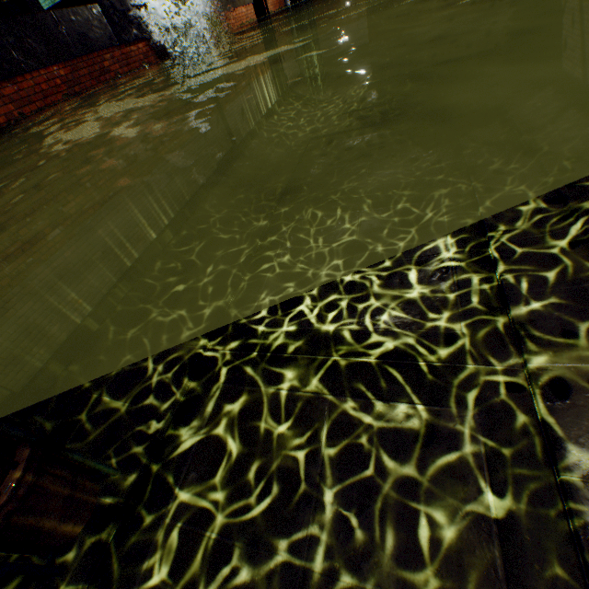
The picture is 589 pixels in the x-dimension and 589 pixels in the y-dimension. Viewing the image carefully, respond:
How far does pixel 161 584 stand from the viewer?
11.2 ft

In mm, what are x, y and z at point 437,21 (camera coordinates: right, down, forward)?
(5026, -9584, 10344)

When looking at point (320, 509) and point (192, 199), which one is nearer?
point (320, 509)

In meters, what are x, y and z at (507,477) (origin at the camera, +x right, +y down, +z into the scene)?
(2.26, 1.93, 3.12)

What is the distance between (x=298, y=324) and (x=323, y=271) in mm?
1566

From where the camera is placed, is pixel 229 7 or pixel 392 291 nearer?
pixel 392 291

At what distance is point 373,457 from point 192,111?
10422mm

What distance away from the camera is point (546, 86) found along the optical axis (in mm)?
7703

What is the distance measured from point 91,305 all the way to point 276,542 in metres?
5.39

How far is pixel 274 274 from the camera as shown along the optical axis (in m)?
6.79

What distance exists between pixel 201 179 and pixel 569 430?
9.86 metres

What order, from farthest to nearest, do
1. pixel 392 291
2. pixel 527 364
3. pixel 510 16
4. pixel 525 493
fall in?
pixel 510 16
pixel 392 291
pixel 527 364
pixel 525 493

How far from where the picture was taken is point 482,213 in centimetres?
591

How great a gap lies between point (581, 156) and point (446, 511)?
6714 mm

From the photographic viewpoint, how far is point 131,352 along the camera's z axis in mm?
5598

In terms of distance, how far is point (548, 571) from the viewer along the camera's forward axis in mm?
2600

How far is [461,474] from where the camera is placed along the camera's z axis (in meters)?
3.33

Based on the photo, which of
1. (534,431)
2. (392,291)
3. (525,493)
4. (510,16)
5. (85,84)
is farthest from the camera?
(510,16)

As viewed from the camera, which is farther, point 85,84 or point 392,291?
point 85,84

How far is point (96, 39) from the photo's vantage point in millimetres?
6125

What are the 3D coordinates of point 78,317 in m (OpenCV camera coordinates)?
(-4.22, 0.46, 5.75)

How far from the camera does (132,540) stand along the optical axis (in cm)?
371

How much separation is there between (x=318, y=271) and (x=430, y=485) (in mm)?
4271
